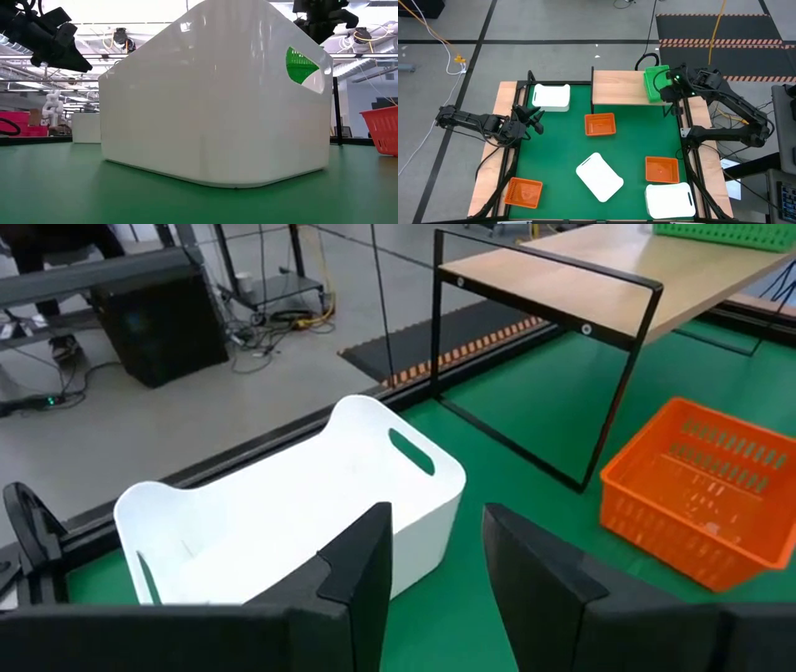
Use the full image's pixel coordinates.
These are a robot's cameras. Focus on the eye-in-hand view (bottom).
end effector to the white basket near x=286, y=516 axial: 20cm
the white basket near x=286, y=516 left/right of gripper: left
